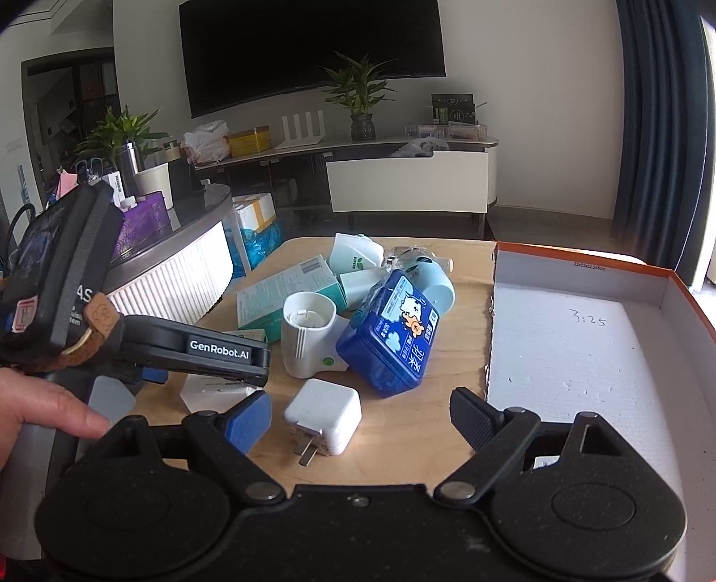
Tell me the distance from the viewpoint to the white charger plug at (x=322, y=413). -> 19.2 centimeters
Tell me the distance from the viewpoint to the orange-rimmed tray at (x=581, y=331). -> 25.6 centimeters
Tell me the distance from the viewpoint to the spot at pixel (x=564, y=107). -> 108.8 centimeters
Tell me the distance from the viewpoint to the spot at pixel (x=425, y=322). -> 25.0 centimeters
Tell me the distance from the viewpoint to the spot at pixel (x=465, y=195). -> 109.8 centimeters
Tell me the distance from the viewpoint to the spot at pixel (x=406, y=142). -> 113.6 centimeters
